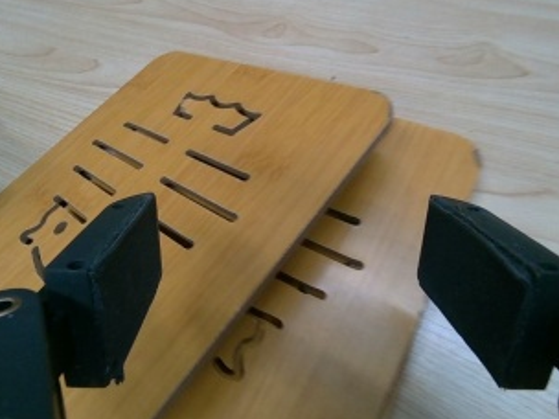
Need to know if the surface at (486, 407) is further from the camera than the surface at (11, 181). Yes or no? no
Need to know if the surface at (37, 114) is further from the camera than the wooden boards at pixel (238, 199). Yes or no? yes
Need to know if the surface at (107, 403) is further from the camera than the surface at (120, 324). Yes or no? yes
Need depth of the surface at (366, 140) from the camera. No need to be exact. 14 centimeters
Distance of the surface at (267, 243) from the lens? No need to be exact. 13 centimeters
